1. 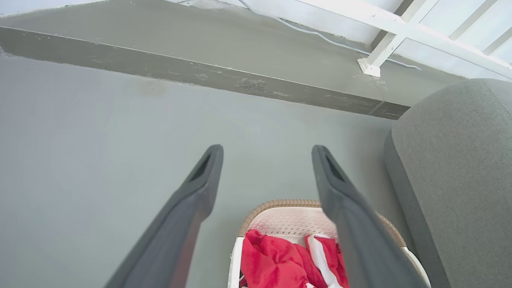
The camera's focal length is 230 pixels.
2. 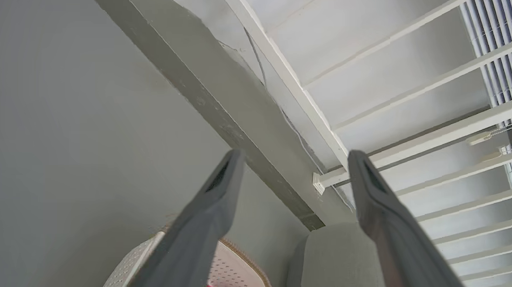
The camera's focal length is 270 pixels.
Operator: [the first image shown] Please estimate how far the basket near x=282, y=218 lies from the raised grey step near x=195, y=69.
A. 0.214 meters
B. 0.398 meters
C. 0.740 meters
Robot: B
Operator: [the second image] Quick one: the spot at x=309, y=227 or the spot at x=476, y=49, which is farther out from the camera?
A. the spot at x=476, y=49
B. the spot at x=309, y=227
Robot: B
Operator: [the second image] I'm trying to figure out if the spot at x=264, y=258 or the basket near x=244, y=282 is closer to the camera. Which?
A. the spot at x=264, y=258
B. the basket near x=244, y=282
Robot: B
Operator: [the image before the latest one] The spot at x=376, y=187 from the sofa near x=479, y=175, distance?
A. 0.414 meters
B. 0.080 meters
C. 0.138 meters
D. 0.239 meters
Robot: D
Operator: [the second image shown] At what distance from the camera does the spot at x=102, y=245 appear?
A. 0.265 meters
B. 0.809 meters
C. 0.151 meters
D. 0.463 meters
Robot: D
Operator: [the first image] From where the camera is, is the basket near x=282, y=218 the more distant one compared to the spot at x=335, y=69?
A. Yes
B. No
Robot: B
